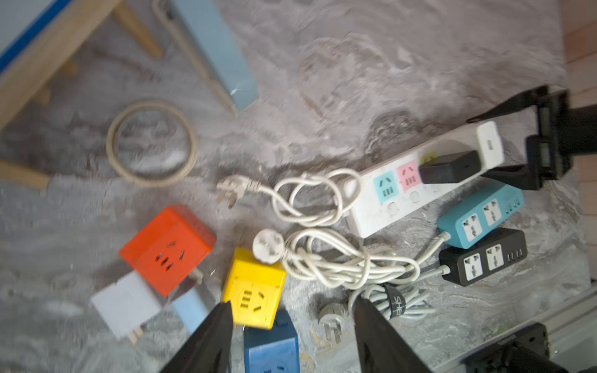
Question: Which has fewer pixel columns between it and the image's right edge: the black plug or the yellow cube at pixel x=253, y=287?
a: the yellow cube
b: the black plug
Answer: b: the black plug

Question: Of two statements, 'the black plug is left of the centre' and 'the black plug is right of the centre', which is true, the first or the second?
a: the first
b: the second
Answer: b: the second

Question: Sliding a ruler held flat across the picture from its top edge downward, which of the black plug or the yellow cube at pixel x=253, y=287 does the ruler reach first?
a: the black plug
b: the yellow cube
Answer: a: the black plug

Question: If the yellow cube at pixel x=253, y=287 is pushed straight away from the white power strip, which way does the yellow cube at pixel x=253, y=287 slide in the image, right or left?
a: left
b: right
Answer: a: left

Question: Hit the white power strip from its right side, as seen in the image: would it move toward the picture's middle?
a: no
b: yes
Answer: b: yes

